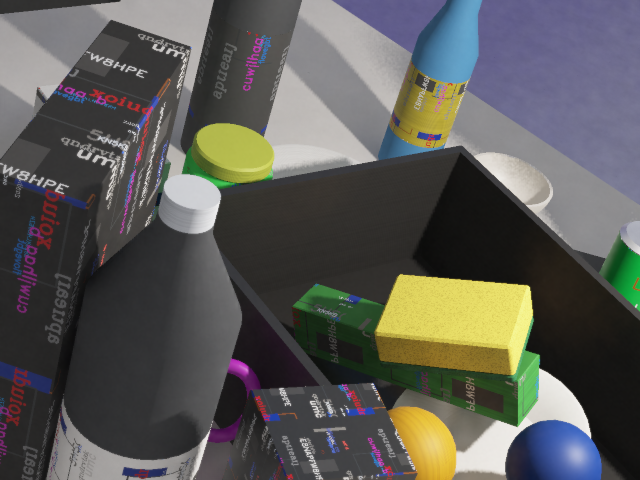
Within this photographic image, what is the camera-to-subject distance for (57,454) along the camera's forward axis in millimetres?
806

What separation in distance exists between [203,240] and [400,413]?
0.969 ft

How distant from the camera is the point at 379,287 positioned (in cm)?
121.0

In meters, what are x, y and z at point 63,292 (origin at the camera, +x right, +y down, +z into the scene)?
(-0.139, 0.028, 0.745)

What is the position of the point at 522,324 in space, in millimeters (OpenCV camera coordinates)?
(145, 60, 987)

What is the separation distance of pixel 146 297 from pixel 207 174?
40.4 centimetres

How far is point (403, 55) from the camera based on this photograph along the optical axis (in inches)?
61.83

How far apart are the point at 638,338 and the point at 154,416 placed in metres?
0.463

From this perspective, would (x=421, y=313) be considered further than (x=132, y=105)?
Yes

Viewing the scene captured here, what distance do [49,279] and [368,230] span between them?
0.488 m

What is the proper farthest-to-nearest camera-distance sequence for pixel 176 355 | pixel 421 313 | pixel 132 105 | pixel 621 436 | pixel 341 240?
1. pixel 341 240
2. pixel 621 436
3. pixel 421 313
4. pixel 132 105
5. pixel 176 355

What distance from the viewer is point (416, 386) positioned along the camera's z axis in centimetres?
104.2

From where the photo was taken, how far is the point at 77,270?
73.8 centimetres

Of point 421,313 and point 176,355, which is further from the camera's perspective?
point 421,313

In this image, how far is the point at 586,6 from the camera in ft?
12.157

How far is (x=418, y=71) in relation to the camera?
1.306 m

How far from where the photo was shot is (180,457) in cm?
78.4
